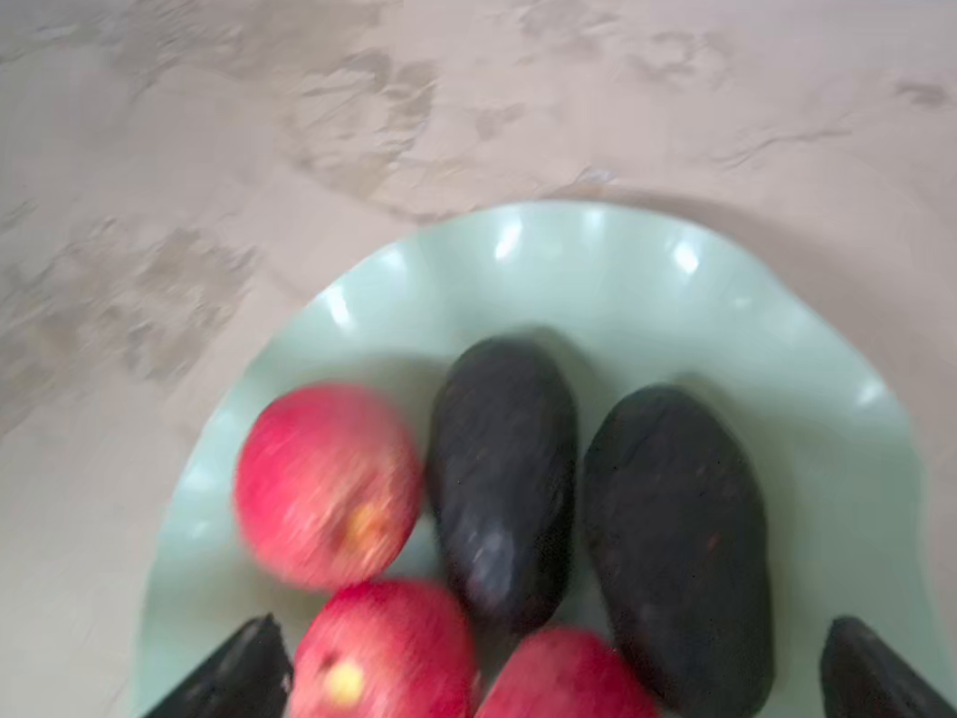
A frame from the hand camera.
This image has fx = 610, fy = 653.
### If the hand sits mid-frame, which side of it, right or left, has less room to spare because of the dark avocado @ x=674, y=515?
Right.

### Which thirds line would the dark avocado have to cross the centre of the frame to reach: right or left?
Left.

